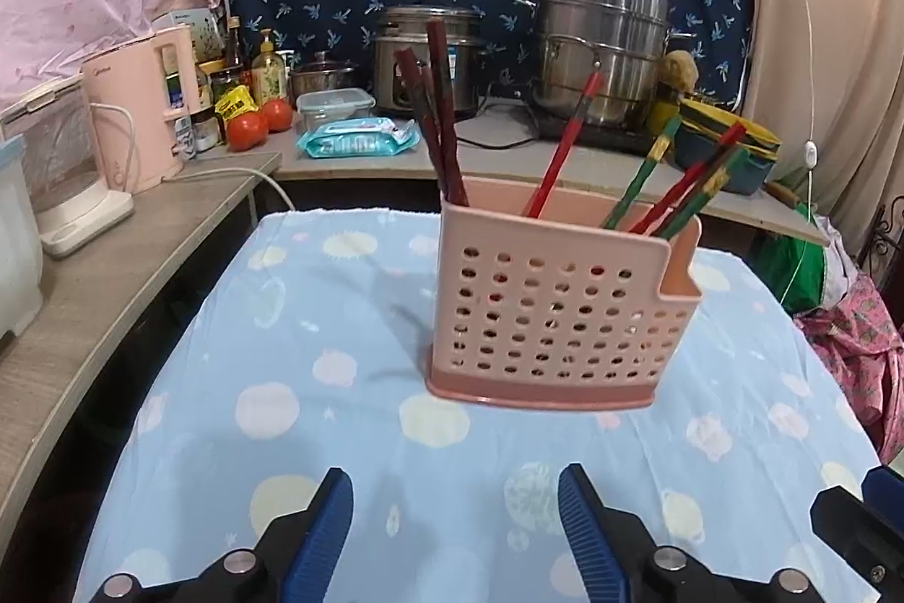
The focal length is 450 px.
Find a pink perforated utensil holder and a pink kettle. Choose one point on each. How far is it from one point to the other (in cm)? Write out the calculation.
Pink perforated utensil holder: pixel (554, 313), depth ~ 27.2 cm
Pink kettle: pixel (125, 79), depth ~ 40.3 cm
Gap across the image ~ 64.0 cm
Depth gap = 40.3 - 27.2 = 13.1 cm
Total distance = sqrt(gap across the image**2 + depth gap**2) = sqrt(64.0**2 + 13.1**2) = 65.3 cm
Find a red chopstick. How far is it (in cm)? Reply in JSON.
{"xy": [538, 199], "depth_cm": 27.6}
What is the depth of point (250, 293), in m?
0.40
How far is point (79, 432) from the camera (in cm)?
47.7
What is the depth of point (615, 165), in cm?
72.5
